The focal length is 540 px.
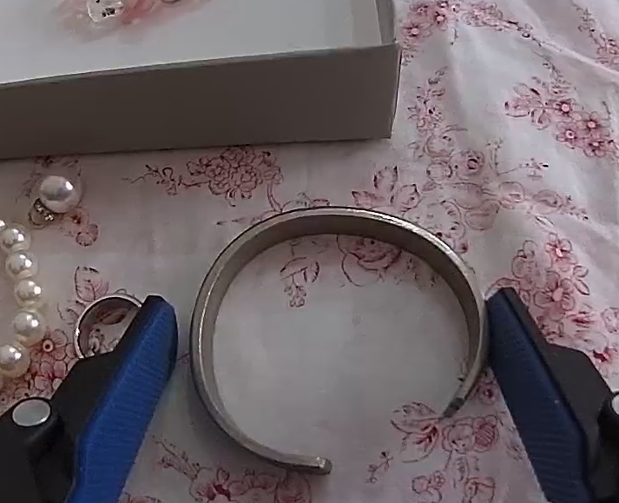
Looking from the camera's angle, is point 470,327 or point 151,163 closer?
point 470,327

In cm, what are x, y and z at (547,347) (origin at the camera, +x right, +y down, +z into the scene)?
(4.4, 1.9, 9.4)

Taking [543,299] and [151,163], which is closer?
[543,299]

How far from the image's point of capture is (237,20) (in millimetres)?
181

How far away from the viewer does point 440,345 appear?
122 mm

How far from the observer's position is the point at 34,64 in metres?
0.178

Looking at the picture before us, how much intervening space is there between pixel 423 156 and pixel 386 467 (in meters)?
0.085

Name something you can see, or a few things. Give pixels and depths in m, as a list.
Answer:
- cuff [333,332]: 0.125 m

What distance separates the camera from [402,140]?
15.1 centimetres

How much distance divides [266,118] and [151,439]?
3.41 inches

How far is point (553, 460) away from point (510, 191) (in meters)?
0.082

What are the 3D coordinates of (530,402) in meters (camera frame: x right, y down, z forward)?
(0.041, 0.030, 0.092)

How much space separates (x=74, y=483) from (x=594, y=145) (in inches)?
6.29

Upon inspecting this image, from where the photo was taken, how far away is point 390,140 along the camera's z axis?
15.1cm

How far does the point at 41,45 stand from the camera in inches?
7.21

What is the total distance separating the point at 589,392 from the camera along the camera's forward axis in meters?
0.081

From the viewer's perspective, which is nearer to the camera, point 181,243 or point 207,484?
point 207,484

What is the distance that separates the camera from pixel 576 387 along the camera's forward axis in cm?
8.2
